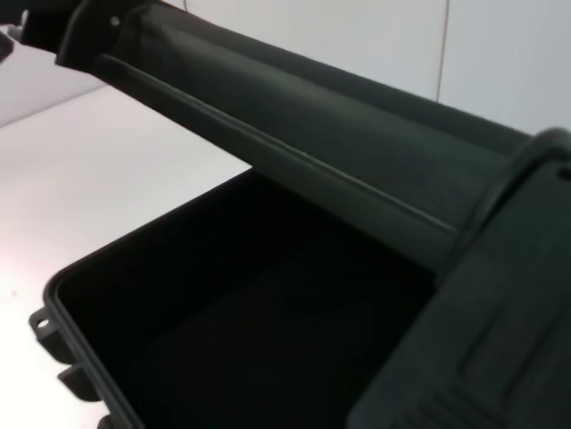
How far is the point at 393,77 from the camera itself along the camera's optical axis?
19.35 inches

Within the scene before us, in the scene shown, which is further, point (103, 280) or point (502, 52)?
point (502, 52)

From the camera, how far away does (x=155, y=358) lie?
35.4 cm

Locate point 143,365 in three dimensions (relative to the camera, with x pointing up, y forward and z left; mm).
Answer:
(-98, 351, 80)

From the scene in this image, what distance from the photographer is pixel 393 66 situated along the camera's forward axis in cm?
48.6

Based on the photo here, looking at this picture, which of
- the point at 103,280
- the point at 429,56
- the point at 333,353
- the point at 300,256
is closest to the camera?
the point at 103,280

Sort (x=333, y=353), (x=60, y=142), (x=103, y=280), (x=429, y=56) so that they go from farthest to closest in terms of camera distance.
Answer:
(x=60, y=142), (x=429, y=56), (x=333, y=353), (x=103, y=280)

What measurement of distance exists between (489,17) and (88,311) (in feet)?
1.130

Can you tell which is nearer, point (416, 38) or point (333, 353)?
point (333, 353)

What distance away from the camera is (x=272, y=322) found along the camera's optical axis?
36.7 cm

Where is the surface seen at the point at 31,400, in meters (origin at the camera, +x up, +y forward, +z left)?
(-0.118, 0.345, 0.148)

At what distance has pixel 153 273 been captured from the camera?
33.0 cm

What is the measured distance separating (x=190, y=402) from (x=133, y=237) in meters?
0.107

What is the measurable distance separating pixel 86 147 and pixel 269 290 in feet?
0.819

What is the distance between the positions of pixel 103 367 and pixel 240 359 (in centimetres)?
12.1

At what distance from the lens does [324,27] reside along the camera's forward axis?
517mm

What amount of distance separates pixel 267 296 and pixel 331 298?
44 millimetres

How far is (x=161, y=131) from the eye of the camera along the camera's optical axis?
0.529 m

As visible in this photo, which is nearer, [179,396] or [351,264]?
[179,396]

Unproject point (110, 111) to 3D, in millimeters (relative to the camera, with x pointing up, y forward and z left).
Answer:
(98, 555, 160)

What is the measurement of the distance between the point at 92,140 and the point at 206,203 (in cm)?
24.5

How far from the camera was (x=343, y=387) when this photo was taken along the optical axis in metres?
0.335

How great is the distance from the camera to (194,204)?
326 millimetres
